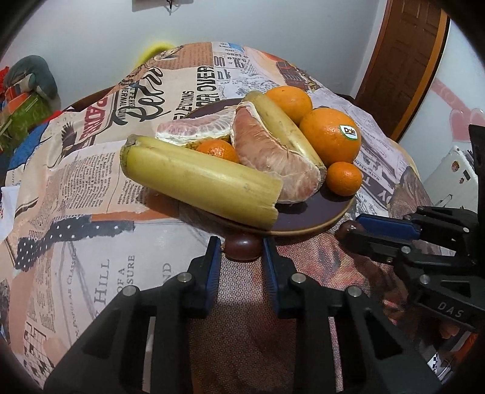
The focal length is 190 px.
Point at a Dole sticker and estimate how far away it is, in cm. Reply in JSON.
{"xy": [349, 132], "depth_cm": 14.1}
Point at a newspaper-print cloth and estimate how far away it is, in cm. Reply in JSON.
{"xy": [91, 187], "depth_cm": 13.2}
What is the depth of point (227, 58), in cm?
42.3
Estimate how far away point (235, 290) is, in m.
0.105
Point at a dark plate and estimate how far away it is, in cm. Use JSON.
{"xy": [305, 220], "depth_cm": 13.3}
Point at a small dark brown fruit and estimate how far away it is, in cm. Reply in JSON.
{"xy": [242, 246], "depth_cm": 11.4}
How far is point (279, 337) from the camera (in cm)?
8.5
